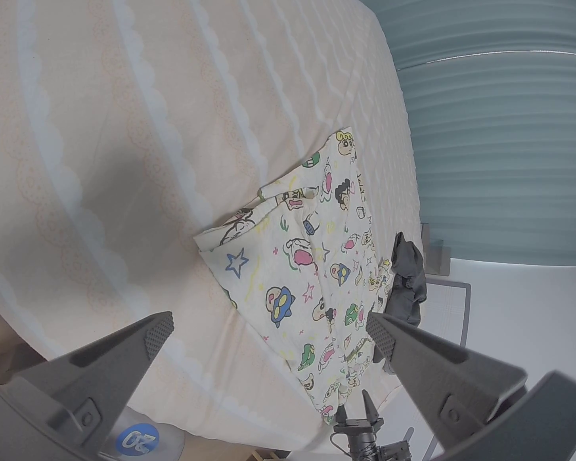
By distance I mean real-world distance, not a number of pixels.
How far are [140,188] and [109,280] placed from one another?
67mm

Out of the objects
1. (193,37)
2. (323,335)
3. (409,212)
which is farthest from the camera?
(409,212)

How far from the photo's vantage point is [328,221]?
30.8 cm

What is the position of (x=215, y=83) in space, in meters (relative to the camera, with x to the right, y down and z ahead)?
(-0.064, -0.133, 0.152)

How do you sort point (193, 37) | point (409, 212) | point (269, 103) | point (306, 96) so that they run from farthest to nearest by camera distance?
1. point (409, 212)
2. point (306, 96)
3. point (269, 103)
4. point (193, 37)

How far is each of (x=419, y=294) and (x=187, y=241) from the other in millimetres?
897

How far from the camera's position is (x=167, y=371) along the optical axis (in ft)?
0.46

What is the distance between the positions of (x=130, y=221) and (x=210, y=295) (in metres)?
0.09

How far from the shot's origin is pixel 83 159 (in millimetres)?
86

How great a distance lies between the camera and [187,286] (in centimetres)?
15.1

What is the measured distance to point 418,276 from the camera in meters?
0.74

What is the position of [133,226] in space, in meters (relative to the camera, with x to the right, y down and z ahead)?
(-0.104, -0.001, 0.116)

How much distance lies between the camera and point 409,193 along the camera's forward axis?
942mm

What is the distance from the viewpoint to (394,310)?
643mm

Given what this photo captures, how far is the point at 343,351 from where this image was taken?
39.8 centimetres

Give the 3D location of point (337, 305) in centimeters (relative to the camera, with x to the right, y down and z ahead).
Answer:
(9.0, 13.5, 36.2)

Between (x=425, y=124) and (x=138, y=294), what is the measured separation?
166.4 centimetres

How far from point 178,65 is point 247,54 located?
0.298ft

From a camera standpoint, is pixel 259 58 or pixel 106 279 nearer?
pixel 106 279

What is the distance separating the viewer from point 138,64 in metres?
0.10

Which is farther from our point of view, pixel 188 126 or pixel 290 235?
pixel 290 235

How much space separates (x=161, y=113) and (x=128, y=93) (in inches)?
1.14

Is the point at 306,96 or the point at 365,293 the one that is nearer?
the point at 306,96
